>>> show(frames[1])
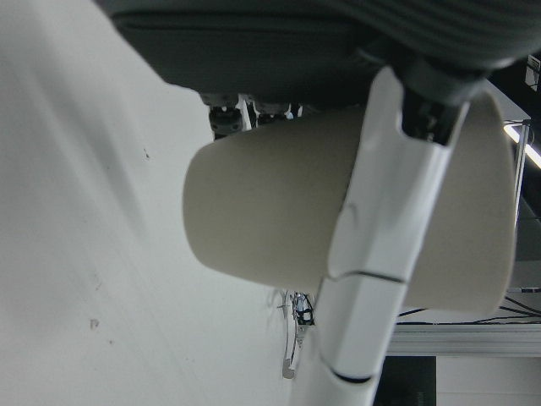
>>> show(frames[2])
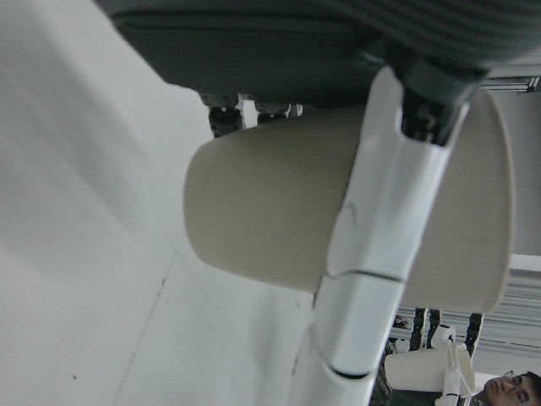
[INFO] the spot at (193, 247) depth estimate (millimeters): 140
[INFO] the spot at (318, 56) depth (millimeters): 78
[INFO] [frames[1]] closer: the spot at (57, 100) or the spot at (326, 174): spot at (326, 174)
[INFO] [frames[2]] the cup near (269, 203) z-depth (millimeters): 115
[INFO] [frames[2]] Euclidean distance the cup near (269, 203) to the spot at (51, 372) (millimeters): 245
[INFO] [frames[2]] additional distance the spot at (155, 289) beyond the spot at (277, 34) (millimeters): 318
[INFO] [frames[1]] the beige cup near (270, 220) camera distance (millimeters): 117
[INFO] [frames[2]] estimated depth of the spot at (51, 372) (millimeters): 269
